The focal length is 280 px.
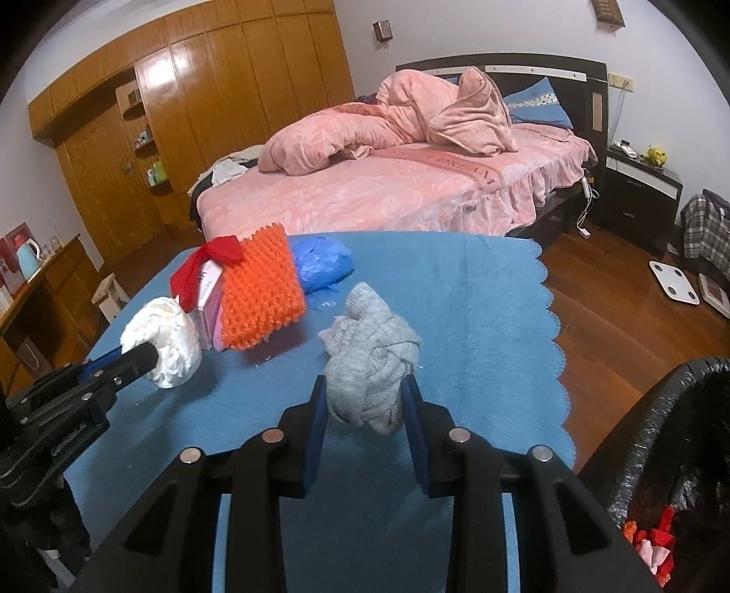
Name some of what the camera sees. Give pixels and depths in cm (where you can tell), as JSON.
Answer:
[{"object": "blue plastic bag", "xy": [324, 262], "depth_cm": 25.7}, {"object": "black trash bin", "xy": [662, 434]}, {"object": "balled grey rag", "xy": [370, 356], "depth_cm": 11.4}]

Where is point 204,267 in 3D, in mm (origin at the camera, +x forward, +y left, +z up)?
(233, 153, 42)

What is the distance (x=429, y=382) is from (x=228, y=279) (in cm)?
17.3

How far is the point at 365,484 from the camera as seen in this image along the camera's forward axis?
13.3cm

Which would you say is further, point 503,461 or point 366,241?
point 366,241

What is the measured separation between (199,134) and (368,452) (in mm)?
3087

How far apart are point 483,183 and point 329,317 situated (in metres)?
0.633

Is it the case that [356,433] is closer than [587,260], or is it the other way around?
[356,433]

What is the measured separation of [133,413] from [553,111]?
6.546ft

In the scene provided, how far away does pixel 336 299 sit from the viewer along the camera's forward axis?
0.254 meters

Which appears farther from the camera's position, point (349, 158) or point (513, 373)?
point (349, 158)

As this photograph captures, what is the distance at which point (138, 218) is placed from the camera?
2291 mm

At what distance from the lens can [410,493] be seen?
12.5cm

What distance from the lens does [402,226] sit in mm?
551

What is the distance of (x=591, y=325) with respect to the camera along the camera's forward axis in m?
0.733

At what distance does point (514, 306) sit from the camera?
0.210 metres

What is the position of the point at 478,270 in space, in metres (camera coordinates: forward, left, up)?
(0.249, -0.107, 0.039)

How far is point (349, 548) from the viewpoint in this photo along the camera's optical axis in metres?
0.106
